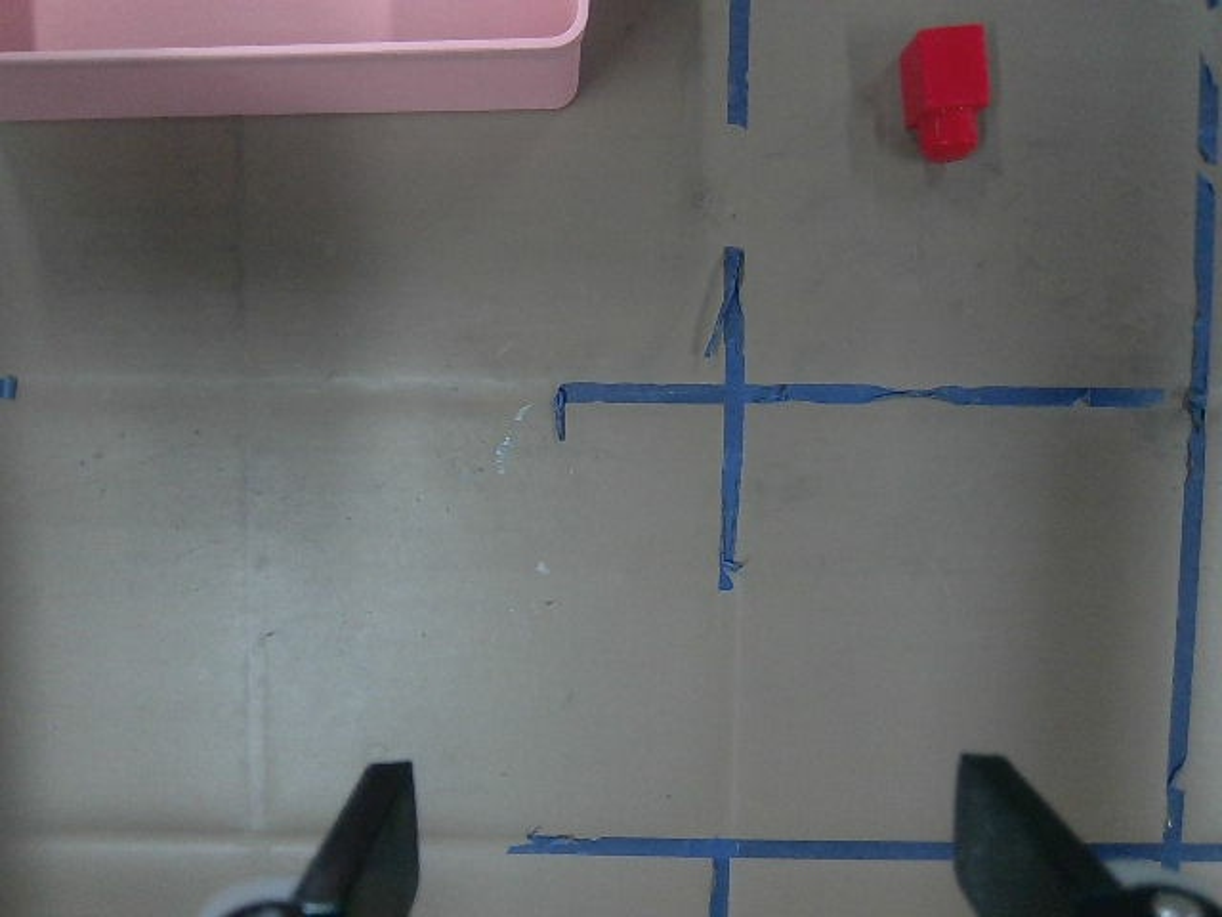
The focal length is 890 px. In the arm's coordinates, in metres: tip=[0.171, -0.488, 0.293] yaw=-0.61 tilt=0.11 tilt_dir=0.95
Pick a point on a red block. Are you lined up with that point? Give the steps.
Red block: pixel (944, 85)
Where the gripper would land: (643, 574)
Gap right in the image ≈ 0.144 m
Gap up in the image ≈ 0.229 m
Image right, in the arm's axes = (cos(yaw), sin(yaw)) = (cos(-0.61), sin(-0.61)) = (0.820, -0.573)
Image up, in the arm's axes = (-sin(yaw), cos(yaw)) = (0.573, 0.820)
Move = gap right · image right + gap up · image up = 0.144 · (0.820, -0.573) + 0.229 · (0.573, 0.820) = (0.249, 0.105) m
Target = tip + move = (0.171, -0.488) + (0.249, 0.105) = (0.420, -0.383) m
Length of the move = √(0.249² + 0.105²) = 0.270 m
Lined up (within 0.02 m)? 0.270 ≥ 0.02, so no
